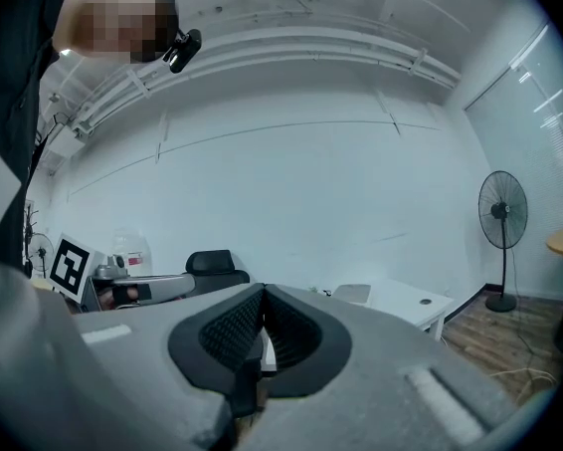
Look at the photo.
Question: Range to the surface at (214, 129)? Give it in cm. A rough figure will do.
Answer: Roughly 114 centimetres.

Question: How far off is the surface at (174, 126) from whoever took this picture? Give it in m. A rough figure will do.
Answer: It's 1.15 metres away.

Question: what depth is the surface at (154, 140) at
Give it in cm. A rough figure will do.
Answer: 112 centimetres, roughly.

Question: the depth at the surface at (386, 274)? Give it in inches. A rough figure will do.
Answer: Somewhere near 42 inches.

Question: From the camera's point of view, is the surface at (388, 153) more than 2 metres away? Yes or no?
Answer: no

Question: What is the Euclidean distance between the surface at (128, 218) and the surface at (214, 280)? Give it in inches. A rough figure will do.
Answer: Roughly 45 inches.

